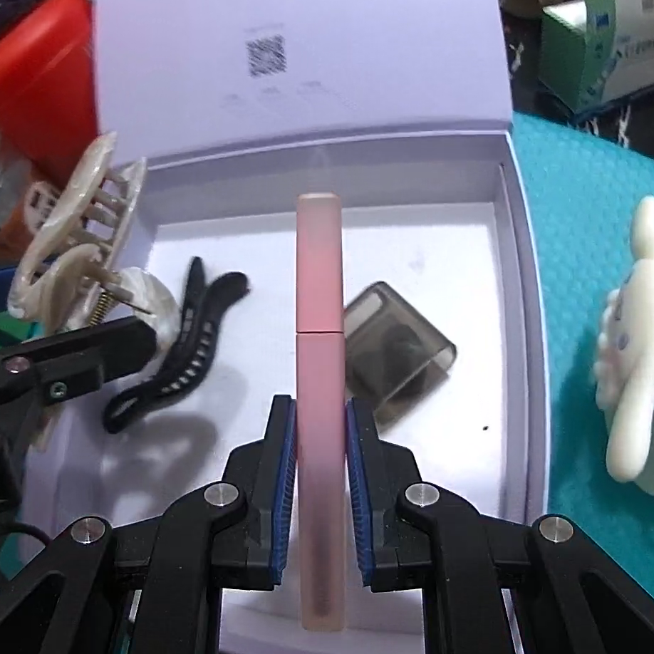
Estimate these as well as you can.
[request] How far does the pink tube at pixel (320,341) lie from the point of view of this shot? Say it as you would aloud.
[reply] One hundred sixteen millimetres
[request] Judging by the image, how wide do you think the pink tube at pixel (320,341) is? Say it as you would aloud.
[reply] Twelve millimetres
